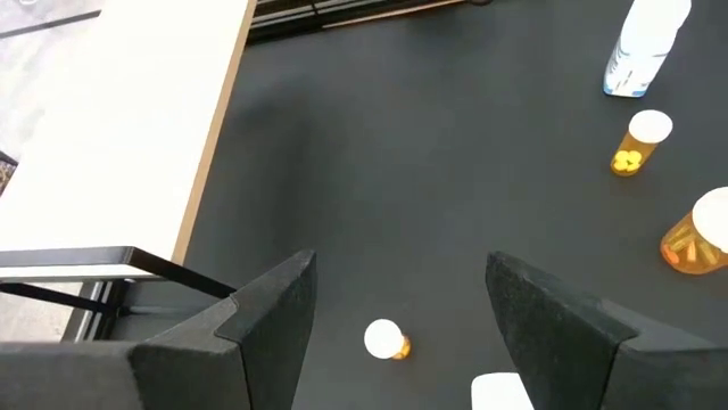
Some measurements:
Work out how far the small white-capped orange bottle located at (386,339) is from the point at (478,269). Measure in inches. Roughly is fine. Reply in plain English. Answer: The estimated distance from the point at (478,269) to the small white-capped orange bottle located at (386,339) is 5 inches.
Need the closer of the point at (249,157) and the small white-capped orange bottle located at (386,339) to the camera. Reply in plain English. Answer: Measured from the camera, the closer of the point at (249,157) and the small white-capped orange bottle located at (386,339) is the small white-capped orange bottle located at (386,339).
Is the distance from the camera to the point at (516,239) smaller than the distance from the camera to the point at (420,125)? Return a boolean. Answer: True
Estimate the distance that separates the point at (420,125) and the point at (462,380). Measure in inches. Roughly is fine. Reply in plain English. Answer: The real-world distance between the point at (420,125) and the point at (462,380) is approximately 10 inches.
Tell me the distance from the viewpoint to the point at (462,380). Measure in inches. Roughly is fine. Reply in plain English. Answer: The point at (462,380) has a depth from the camera of 12 inches.
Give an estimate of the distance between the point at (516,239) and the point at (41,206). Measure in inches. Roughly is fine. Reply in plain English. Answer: Going straight from the point at (516,239) to the point at (41,206) covers 16 inches.
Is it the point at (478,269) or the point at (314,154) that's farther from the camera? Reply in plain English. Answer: Of the point at (478,269) and the point at (314,154), the one farther from the camera is the point at (314,154).
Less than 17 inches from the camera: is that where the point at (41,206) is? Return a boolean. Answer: True
